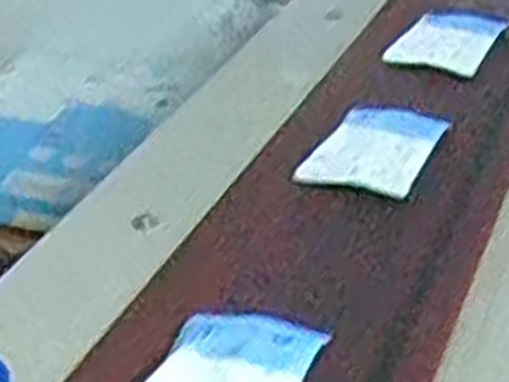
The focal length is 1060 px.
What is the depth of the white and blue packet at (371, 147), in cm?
82.7
